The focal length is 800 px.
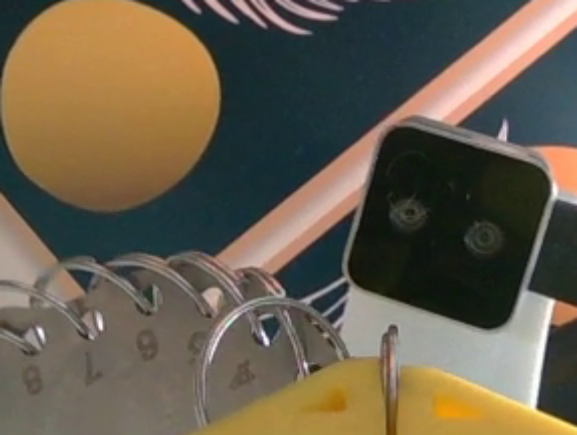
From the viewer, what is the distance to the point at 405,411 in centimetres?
8.0

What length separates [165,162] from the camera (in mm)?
676

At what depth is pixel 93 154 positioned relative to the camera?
2.219 ft

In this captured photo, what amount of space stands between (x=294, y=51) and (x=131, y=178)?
0.17m

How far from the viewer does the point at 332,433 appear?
7.7 centimetres

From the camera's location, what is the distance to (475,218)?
0.595 ft

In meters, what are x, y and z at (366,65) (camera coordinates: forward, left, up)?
(0.657, -0.066, 0.127)

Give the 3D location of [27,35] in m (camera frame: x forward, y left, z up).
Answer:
(0.662, 0.213, 0.150)

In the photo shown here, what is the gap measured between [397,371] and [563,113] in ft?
2.03

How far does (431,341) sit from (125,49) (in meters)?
0.53

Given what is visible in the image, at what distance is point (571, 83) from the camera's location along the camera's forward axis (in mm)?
653

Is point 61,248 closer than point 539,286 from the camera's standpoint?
No

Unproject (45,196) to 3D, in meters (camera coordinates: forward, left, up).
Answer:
(0.683, 0.199, 0.019)

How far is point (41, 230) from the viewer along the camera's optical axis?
688mm

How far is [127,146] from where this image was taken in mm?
675

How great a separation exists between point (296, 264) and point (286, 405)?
1.985 ft

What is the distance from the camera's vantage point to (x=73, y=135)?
0.67m

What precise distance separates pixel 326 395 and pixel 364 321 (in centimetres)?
11.0

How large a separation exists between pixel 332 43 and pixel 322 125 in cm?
7.0
